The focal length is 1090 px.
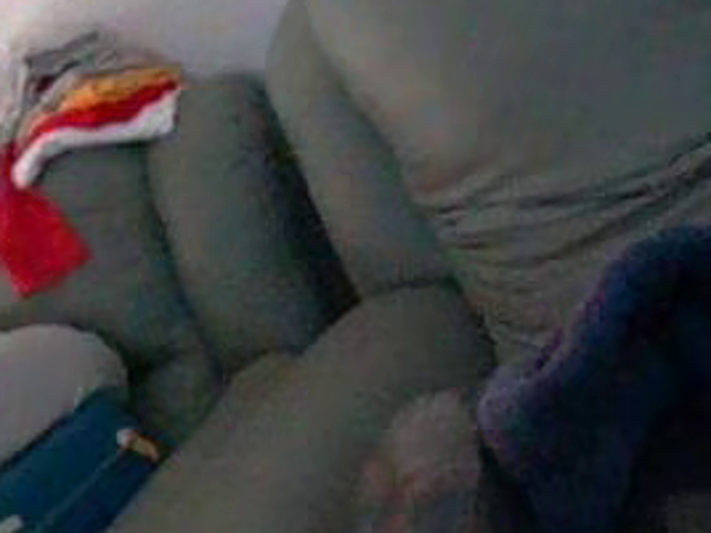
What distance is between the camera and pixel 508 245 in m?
0.952

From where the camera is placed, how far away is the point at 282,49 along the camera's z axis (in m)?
1.113

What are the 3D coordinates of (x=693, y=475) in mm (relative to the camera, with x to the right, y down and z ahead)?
(23, 14, 69)

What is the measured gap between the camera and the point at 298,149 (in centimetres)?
111.8

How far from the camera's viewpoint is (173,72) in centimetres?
124.9

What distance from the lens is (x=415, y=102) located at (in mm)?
971

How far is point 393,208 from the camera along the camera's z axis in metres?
1.057

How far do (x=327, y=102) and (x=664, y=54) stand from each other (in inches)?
13.63

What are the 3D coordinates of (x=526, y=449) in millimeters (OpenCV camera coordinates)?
(12, 12, 71)

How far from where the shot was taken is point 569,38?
883mm

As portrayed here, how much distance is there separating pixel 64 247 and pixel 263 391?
27.0 centimetres

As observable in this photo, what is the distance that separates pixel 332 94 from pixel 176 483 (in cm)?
39.6

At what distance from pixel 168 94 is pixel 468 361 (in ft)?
1.503

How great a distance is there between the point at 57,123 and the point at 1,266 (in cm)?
16.0

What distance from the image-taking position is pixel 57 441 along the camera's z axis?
1037mm

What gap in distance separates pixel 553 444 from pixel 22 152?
1171 millimetres

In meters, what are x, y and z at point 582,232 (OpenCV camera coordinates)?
(0.193, -0.029, 0.905)

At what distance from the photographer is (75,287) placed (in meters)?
1.167
